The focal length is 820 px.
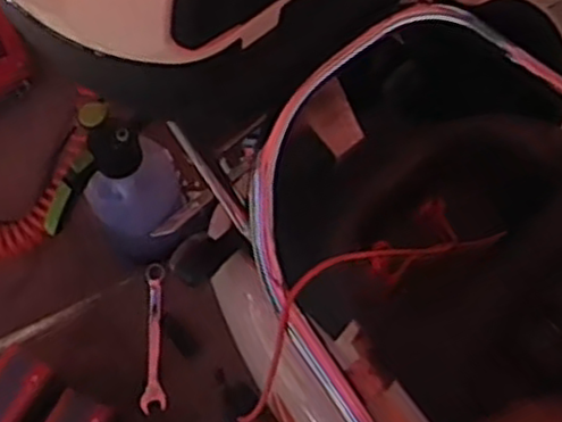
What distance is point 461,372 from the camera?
1.955 ft

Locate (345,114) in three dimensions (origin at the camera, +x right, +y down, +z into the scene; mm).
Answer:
(52, -78, 665)

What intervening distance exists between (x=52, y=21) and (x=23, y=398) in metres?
0.721

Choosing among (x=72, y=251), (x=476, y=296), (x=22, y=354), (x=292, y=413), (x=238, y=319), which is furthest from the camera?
(x=72, y=251)

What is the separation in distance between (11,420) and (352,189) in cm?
64.4

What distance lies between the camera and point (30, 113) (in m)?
1.293

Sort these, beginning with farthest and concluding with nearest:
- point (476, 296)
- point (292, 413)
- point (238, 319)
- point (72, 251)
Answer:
point (72, 251)
point (238, 319)
point (292, 413)
point (476, 296)

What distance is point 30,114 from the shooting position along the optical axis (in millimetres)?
1295

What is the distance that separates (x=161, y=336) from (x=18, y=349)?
0.243m

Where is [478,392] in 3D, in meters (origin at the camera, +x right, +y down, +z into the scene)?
(0.143, 0.131, 0.595)

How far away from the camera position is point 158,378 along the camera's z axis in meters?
1.243

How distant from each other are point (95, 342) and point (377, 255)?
2.297 feet

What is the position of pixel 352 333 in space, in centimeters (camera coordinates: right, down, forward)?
(5.1, 8.7, 58.3)

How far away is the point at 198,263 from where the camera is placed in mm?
709

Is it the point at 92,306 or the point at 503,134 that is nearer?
the point at 503,134

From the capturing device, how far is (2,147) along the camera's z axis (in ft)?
4.403

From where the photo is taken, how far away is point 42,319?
4.194 ft

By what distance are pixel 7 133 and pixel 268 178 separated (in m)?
0.879

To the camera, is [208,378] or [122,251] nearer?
[208,378]

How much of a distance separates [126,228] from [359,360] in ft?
2.336

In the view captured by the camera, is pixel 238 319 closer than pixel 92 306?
Yes

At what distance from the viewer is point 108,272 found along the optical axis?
1314 mm

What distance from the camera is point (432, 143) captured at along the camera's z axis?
2.185 feet
